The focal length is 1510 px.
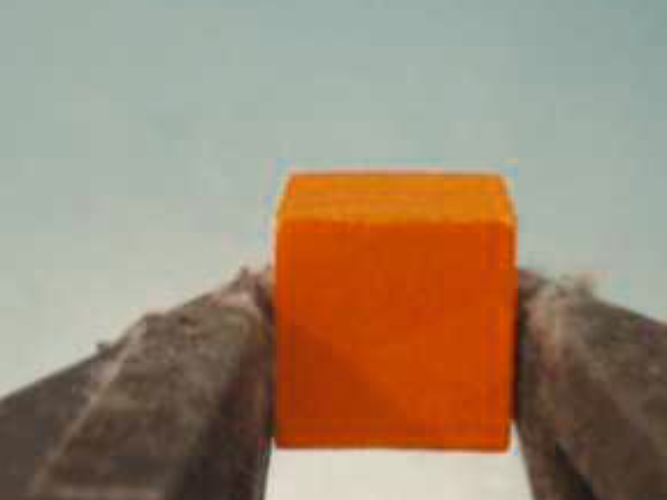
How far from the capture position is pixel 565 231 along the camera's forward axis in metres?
0.303

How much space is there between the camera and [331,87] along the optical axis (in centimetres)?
29.9

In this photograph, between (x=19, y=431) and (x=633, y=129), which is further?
(x=633, y=129)

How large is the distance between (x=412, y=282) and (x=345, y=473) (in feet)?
0.645

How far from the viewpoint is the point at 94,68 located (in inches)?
11.96

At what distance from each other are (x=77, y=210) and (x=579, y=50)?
0.353 ft

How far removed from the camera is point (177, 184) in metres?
0.310

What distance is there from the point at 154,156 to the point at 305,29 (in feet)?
0.136

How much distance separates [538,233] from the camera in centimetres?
30.4

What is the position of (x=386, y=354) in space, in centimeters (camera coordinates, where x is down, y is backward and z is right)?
(0.9, -13.5, 0.5)

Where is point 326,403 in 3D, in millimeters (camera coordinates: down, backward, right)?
(14, -137, -1)

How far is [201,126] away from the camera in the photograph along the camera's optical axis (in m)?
0.305

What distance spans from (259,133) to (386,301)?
17.4 centimetres

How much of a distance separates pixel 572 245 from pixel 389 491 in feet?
0.221

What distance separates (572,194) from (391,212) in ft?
0.566

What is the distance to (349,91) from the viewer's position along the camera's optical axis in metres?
0.299

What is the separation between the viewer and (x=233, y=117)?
304mm

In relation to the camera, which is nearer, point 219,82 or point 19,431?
point 19,431

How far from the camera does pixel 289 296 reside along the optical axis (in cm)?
13.5

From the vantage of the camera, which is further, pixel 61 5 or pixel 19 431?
pixel 61 5

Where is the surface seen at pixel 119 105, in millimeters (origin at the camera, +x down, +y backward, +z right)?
(-29, -306, -43)
